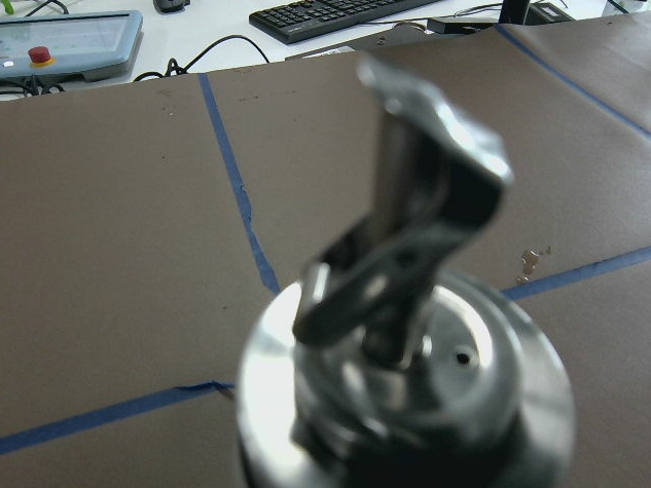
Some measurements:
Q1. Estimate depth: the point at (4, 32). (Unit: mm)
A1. 822mm.

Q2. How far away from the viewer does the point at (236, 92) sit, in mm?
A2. 525mm.

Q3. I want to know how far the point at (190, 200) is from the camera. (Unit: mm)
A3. 393mm.

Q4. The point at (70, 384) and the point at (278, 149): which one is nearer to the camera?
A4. The point at (70, 384).

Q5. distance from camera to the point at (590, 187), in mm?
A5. 412mm.

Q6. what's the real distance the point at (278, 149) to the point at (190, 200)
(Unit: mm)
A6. 102mm.

